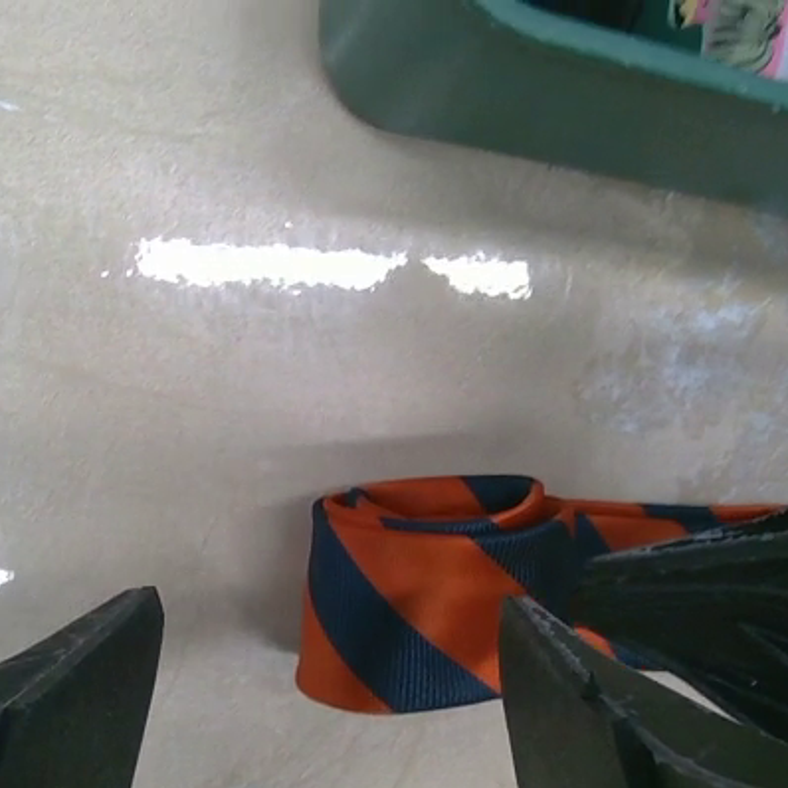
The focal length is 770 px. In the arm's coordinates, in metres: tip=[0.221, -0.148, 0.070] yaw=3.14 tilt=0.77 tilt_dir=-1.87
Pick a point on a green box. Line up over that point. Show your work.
Green box: at (511, 78)
Spot straight below the gripper: (273, 547)
Error right in the image ≈ 0.036 m
Error up in the image ≈ 0.101 m
Image right, in the arm's axes = (cos(yaw), sin(yaw)) = (cos(3.14), sin(3.14)) = (-1.000, 0.002)
Image up, in the arm's axes = (-sin(yaw), cos(yaw)) = (-0.002, -1.000)
Move = error right × image right + error up × image up = 0.036 × (-1.000, 0.002) + 0.101 × (-0.002, -1.000) = (-0.036, -0.101) m
Goal = tip + move = (0.221, -0.148) + (-0.036, -0.101) = (0.185, -0.249) m
Length of the move = √((-0.036)² + (-0.101)²) = 0.107 m
Lined up to begin with (within 0.02 m)? 0.107 ≥ 0.02, so no
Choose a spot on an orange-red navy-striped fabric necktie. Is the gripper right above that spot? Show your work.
Orange-red navy-striped fabric necktie: at (416, 563)
Spot straight below the gripper: (273, 547)
Error right in the image ≈ 0.025 m
Error up in the image ≈ 0.004 m
Image right, in the arm's axes = (cos(yaw), sin(yaw)) = (cos(3.14), sin(3.14)) = (-1.000, 0.002)
Image up, in the arm's axes = (-sin(yaw), cos(yaw)) = (-0.002, -1.000)
Move = error right × image right + error up × image up = 0.025 × (-1.000, 0.002) + 0.004 × (-0.002, -1.000) = (-0.025, -0.004) m
Goal = tip + move = (0.221, -0.148) + (-0.025, -0.004) = (0.196, -0.152) m
Length of the move = √((-0.025)² + (-0.004)²) = 0.025 m
Lined up (within 0.02 m)? 0.025 ≥ 0.02, so no
